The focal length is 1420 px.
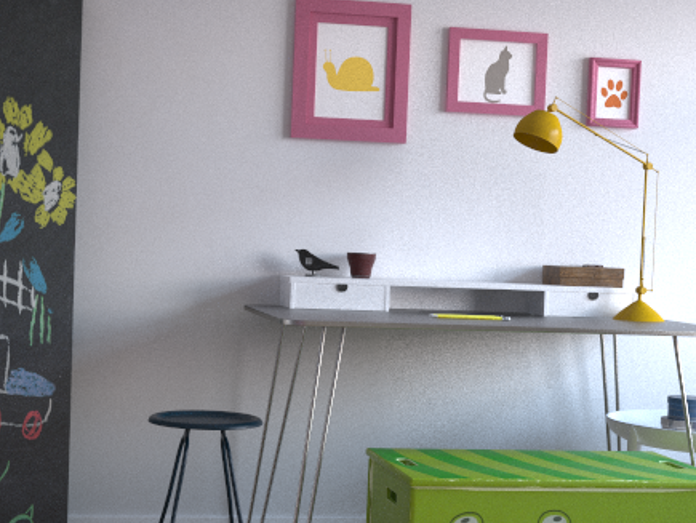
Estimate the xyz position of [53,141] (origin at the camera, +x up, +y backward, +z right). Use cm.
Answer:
(36, -422, -88)

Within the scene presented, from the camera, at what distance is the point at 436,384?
4595mm

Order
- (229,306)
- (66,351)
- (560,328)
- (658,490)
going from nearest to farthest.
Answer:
(658,490) < (560,328) < (66,351) < (229,306)

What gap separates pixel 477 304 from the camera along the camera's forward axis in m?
4.60

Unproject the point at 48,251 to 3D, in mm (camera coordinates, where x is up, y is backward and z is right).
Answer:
(28, -4191, -890)

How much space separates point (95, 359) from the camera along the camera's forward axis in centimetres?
436

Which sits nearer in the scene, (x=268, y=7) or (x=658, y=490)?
(x=658, y=490)

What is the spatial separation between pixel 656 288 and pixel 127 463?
1833 millimetres

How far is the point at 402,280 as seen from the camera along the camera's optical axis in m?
4.35

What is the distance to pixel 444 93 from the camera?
15.0ft

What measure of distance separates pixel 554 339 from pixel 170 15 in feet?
5.32

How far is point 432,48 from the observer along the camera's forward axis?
4567 mm

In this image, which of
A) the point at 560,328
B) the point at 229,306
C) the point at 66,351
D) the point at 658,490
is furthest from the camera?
the point at 229,306

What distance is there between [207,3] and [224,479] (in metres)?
1.49

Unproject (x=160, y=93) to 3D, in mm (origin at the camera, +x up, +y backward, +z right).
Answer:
(520, -4392, -581)

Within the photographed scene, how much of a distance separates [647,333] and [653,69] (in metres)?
1.21

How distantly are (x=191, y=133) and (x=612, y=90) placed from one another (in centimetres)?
139

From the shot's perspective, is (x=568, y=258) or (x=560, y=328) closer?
(x=560, y=328)

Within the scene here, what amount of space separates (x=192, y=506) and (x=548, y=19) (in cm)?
194

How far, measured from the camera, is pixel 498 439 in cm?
464

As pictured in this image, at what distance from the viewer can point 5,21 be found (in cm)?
422

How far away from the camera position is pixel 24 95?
421 cm
